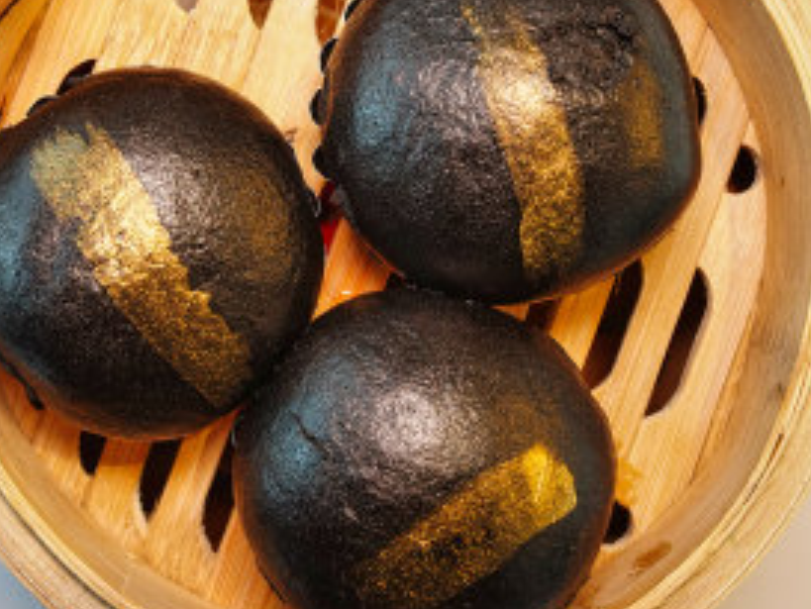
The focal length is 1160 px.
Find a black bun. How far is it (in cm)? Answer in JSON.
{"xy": [509, 117], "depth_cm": 19.3}
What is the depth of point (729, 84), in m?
0.238
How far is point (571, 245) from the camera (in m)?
0.202
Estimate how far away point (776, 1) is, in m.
0.214
